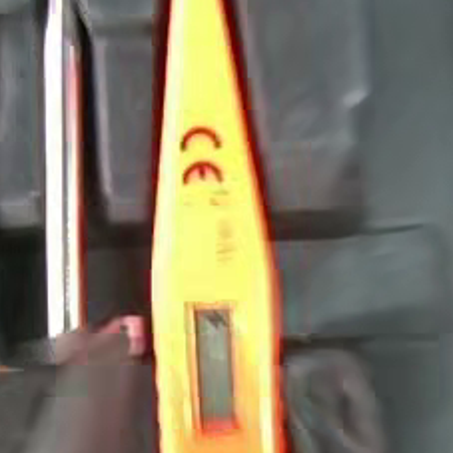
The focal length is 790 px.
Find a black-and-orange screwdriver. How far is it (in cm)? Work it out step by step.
Location: (216, 292)
Edge pixels: (153, 267), (272, 260)
Size in pixels = √((272 - 153)² + (267 - 260)²) = 119 px
True size ≈ 1.7 cm
Depth = focal length · true size / size in pixels = 790 · 1.7 / 119 = 11.3 cm
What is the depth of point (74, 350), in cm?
9.3
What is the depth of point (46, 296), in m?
0.12
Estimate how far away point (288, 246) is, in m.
0.13
